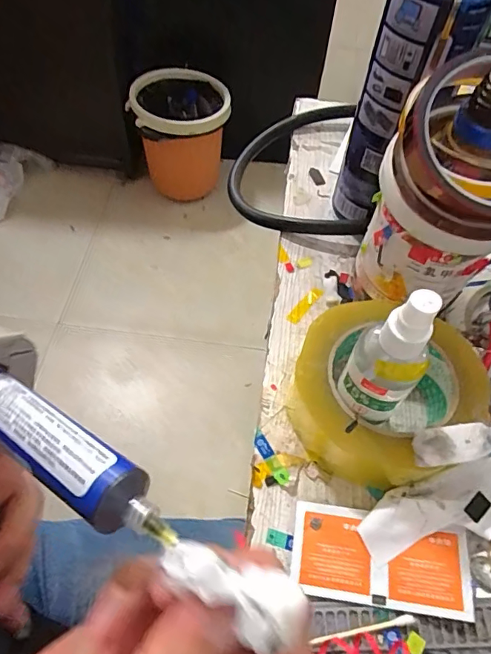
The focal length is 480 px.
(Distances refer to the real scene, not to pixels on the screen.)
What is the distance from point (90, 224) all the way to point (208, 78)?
53.8 centimetres

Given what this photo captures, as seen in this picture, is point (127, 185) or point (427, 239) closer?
point (427, 239)

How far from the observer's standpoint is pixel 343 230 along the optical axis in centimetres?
41.1

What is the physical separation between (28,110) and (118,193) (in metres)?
0.38

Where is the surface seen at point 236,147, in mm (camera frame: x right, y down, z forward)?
(-30, -580, 1535)

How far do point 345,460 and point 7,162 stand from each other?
4.854ft

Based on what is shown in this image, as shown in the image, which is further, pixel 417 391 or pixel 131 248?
pixel 131 248

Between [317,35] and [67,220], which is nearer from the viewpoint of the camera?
[317,35]

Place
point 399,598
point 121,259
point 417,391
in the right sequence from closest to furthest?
point 399,598 < point 417,391 < point 121,259

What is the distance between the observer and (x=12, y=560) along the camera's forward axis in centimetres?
23.5

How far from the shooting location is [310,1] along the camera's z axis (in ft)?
3.56

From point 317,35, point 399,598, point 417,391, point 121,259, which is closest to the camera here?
point 399,598

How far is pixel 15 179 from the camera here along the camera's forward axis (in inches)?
56.60

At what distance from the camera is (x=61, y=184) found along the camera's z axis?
1485 mm

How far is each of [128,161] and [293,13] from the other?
0.64 metres

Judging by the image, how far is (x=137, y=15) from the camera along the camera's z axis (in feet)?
4.11

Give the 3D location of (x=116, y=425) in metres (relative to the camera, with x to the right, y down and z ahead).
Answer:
(-0.297, 0.226, 1.093)

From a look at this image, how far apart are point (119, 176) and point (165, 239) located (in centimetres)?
26.3

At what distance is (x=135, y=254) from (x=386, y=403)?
1.23 m

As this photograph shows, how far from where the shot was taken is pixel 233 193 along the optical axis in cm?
46.0

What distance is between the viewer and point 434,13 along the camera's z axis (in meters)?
0.28

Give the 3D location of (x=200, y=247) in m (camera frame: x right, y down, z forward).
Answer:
(-0.135, -0.240, 1.434)

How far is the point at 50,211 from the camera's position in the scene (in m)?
1.47
